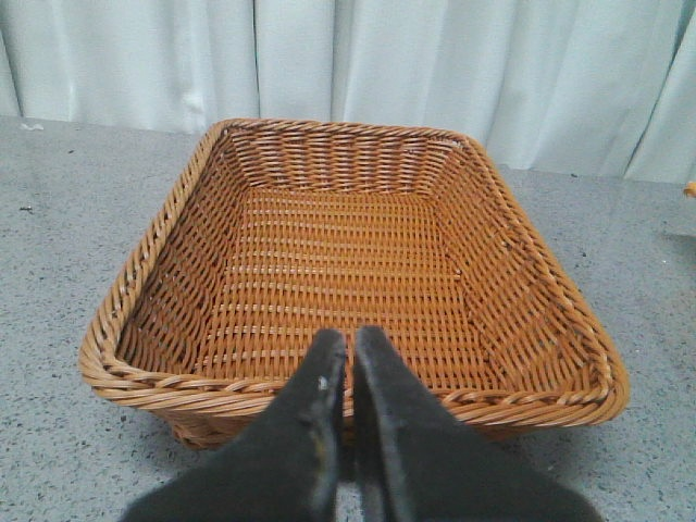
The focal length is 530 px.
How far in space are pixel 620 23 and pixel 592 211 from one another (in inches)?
7.19

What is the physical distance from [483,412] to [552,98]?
45.8 cm

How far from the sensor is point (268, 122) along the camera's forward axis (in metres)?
0.48

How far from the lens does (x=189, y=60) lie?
0.58 m

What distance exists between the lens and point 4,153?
53.4cm

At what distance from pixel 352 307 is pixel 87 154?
1.170 ft

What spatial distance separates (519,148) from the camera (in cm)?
62.8

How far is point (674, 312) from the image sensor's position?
15.97 inches

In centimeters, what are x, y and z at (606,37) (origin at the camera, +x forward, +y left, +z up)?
(53.0, -25.2, 19.8)

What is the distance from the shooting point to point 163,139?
0.60 m

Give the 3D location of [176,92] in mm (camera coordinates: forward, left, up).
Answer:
(601, 192, 163)

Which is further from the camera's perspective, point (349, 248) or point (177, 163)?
point (177, 163)

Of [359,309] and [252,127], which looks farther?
[252,127]

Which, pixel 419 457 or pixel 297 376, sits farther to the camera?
pixel 297 376

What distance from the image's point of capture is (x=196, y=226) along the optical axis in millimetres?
358

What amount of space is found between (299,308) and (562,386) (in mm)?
161

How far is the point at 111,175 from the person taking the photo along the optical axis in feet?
1.69

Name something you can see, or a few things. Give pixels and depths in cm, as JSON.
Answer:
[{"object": "brown wicker basket", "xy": [164, 381], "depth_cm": 21.0}]
